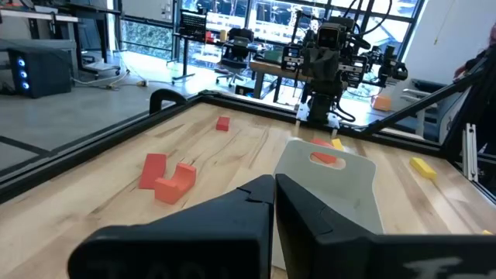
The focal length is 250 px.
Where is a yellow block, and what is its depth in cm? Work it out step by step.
Pixel: (417, 163)
Endpoints: (412, 158), (434, 178)
Apparent size = sqrt((434 - 412)^2 + (178 - 158)^2) = 30 px
True size ≈ 6.9 cm
Depth = focal length * true size / apparent size = 250 * 6.9 / 30 = 57.5 cm
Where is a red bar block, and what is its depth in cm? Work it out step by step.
Pixel: (171, 189)
Endpoints: (157, 199), (191, 166)
Apparent size = sqrt((191 - 157)^2 + (199 - 166)^2) = 47 px
True size ≈ 6.7 cm
Depth = focal length * true size / apparent size = 250 * 6.7 / 47 = 35.6 cm
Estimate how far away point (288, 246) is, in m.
0.080
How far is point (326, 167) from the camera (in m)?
0.412
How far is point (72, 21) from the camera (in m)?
3.079
